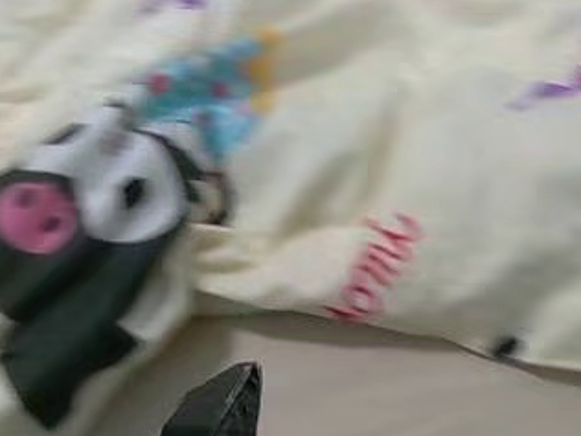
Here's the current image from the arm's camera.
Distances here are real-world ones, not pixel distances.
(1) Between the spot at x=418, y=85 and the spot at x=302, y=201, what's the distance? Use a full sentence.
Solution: Between the spot at x=418, y=85 and the spot at x=302, y=201, the distance is 12.8 centimeters.
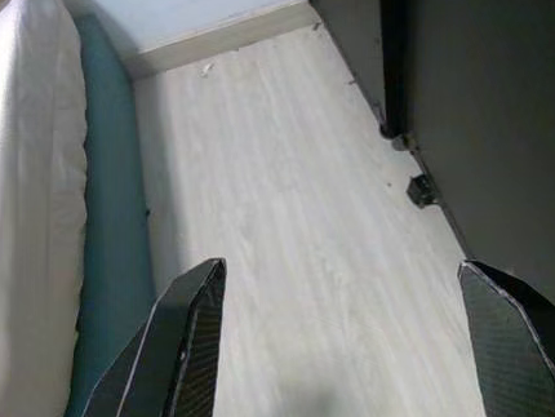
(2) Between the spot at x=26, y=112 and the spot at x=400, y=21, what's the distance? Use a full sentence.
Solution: Between the spot at x=26, y=112 and the spot at x=400, y=21, the distance is 52.8 centimeters.
